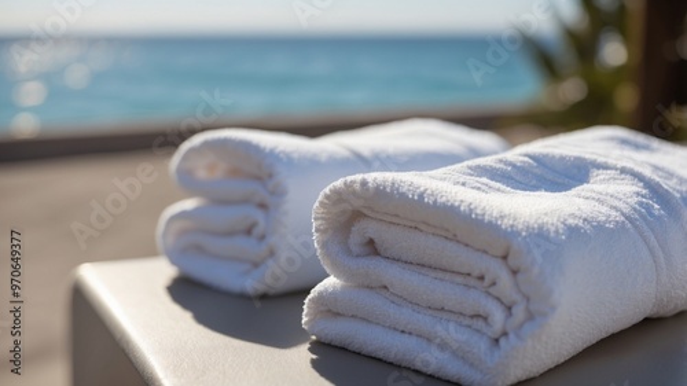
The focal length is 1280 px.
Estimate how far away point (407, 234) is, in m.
0.944
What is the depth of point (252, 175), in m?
1.136
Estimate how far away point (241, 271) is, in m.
1.119
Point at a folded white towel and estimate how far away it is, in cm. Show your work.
Pixel: (285, 195)
Edge pixels: (158, 242), (493, 135)
Apparent size = sqrt((493 - 158)**2 + (242 - 135)**2) = 352 px
Actual size ~ 31.0 cm
Distance from the camera = focal length * actual size / apparent size = 1280 * 31.0 / 352 = 112.7 cm
